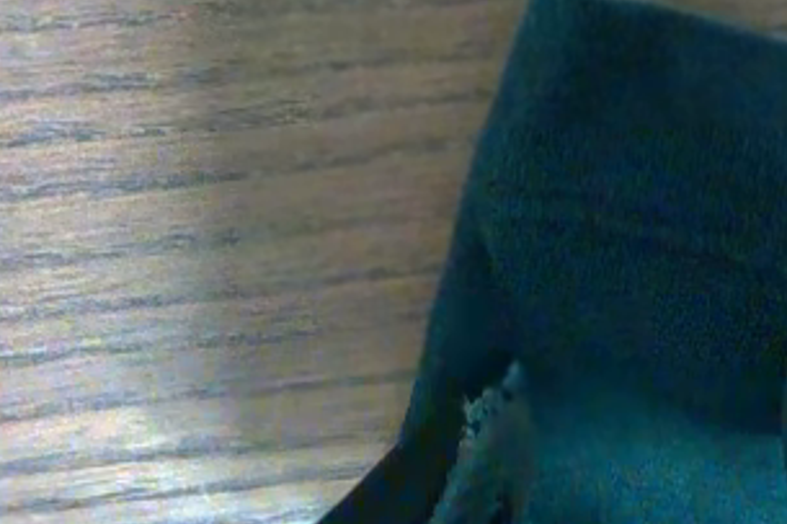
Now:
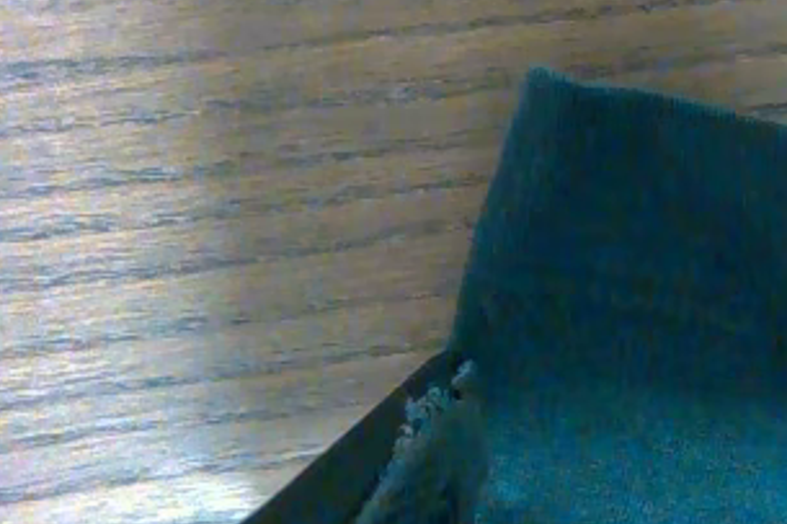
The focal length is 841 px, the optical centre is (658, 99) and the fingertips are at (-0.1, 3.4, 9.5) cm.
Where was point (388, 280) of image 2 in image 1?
[386, 200]
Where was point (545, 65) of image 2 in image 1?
out of view
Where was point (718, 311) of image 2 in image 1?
[731, 242]
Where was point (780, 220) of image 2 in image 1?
out of view
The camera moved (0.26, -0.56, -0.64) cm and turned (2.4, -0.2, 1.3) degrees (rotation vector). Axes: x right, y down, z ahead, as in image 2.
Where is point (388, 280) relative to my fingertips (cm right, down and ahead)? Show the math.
Same point in image 1: (386, 200)
Lens distortion: small
Corrected for the turn = (386, 200) rotated by (-2.4, 0.2, -1.3) degrees = (390, 242)
Shift in y = 242 - 280 = -38 px
Pixels from centre = 242 - 99 = 143 px
Depth = (focal length * move down - pixels from centre * move ahead) / shift = (841 * (-0.56) - 143 * (-0.64)) / (-38) = (-470.96 - (-91.52)) / (-38) = -379.44 / (-38) = 10.0 cm
Right of the camera = (x - centre x) * depth / focal length = (388 - 658) * 10.0 / 841 = -3.2 cm
Down from the camera = (y - centre y) * depth / focal length = (280 - 99) * 10.0 / 841 = 2.2 cm
Offset = (right, down, depth) - fingertips = (-3.2, 2.2, 10.0) - (-0.1, 3.4, 9.5) = (-3.1, -1.2, 0.5) cm
Would the fingertips close on that exact spot? maybe
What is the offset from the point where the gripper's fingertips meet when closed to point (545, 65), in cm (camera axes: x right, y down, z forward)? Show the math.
Same point in image 1: out of view, so can't triangulate
Estimated depth ~ 9.8 cm
Right of the camera = (x - centre x) * depth / focal length = (545 - 658) * 9.8 / 841 = -1.3 cm
Down from the camera = (y - centre y) * depth / focal length = (65 - 99) * 9.8 / 841 = -0.4 cm
Offset = (right, down, depth) - fingertips = (-1.3, -0.4, 9.8) - (-0.1, 3.4, 9.5) = (-1.2, -3.8, 0.3) cm
Would the fingertips close on that exact spot? no
